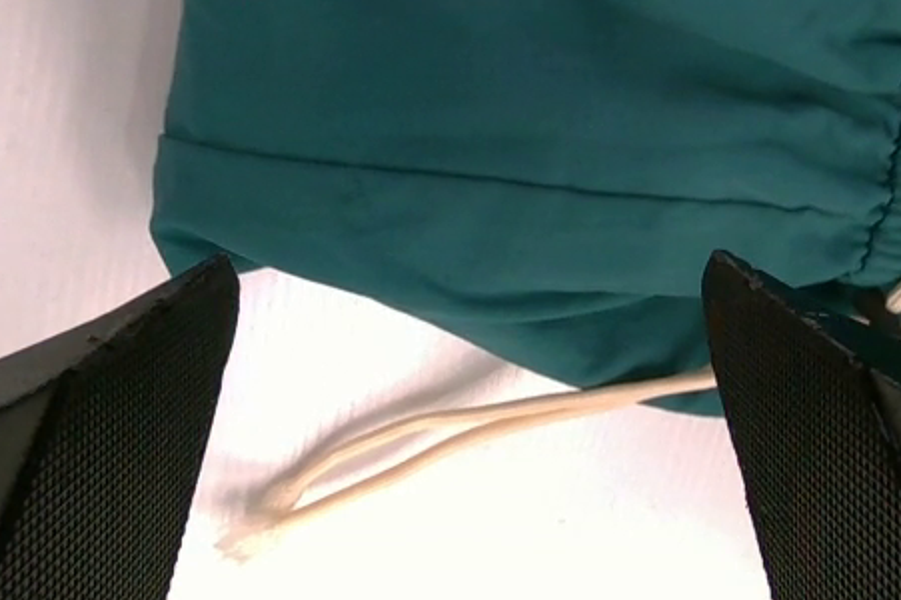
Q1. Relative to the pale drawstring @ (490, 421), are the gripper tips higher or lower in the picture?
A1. higher

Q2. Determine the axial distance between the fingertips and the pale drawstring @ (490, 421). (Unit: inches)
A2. 1.0 in

